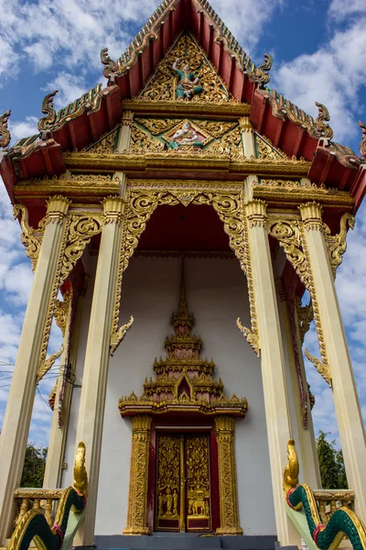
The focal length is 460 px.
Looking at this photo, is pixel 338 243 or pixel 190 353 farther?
pixel 190 353

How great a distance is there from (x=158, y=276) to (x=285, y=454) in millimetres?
4578

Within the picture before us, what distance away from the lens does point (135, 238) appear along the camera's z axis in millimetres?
6047

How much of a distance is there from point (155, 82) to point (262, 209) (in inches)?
131

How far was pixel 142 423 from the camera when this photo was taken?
7059mm

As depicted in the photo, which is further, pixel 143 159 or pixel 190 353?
pixel 190 353

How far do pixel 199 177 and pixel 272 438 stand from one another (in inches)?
145

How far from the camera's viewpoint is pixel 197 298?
27.4 ft

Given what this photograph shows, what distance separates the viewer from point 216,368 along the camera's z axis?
7.68 m

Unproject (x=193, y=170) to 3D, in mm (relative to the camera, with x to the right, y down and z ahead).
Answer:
(151, -1501, 6551)

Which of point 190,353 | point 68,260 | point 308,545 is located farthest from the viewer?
point 190,353

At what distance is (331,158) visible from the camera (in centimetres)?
624

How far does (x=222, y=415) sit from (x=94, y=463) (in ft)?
9.80

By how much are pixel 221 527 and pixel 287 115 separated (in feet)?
19.3

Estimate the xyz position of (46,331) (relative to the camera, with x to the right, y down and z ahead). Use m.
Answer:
(-1.58, 0.65, 5.29)

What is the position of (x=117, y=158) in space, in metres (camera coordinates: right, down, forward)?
(-0.94, -1.68, 6.58)

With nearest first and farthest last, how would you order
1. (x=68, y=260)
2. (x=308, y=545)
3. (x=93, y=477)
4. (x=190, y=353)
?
(x=308, y=545) → (x=93, y=477) → (x=68, y=260) → (x=190, y=353)

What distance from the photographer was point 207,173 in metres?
6.57

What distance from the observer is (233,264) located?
28.6 feet

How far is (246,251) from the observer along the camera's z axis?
19.7 ft

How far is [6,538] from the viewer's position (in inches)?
162

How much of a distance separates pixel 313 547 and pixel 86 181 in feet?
16.2
